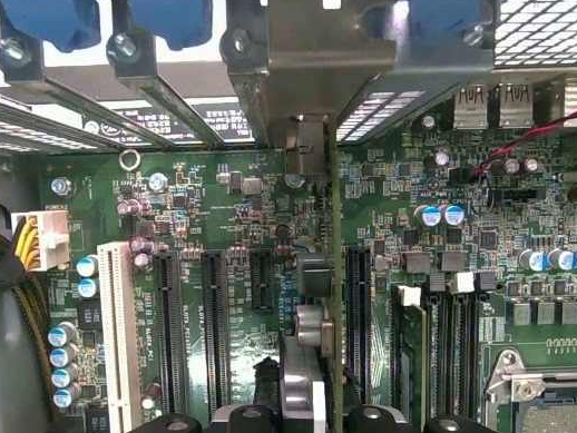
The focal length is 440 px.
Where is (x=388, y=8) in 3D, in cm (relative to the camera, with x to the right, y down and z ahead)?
(1.6, -3.4, 7.4)

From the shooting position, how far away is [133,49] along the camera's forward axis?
0.08 m

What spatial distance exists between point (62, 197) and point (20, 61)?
11.9 centimetres

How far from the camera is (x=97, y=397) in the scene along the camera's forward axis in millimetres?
188

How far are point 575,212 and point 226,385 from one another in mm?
169

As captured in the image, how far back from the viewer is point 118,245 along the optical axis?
6.96 inches

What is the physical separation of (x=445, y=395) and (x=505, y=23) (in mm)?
150

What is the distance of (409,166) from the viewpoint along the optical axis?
0.19m

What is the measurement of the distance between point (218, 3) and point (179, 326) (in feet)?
0.47

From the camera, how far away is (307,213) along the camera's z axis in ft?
0.62

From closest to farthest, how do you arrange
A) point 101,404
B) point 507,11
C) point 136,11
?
point 136,11, point 507,11, point 101,404

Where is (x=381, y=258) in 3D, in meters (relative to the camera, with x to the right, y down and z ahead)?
(0.040, 0.018, 0.190)

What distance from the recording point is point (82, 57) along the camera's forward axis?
78mm

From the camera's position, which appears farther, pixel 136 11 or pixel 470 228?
pixel 470 228

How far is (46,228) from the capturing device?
16.7cm

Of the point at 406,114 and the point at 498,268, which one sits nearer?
the point at 406,114

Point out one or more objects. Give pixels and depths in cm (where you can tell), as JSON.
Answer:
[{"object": "green motherboard", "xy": [201, 214], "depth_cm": 18.7}, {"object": "gpu", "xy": [331, 292]}]

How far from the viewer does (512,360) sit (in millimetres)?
192
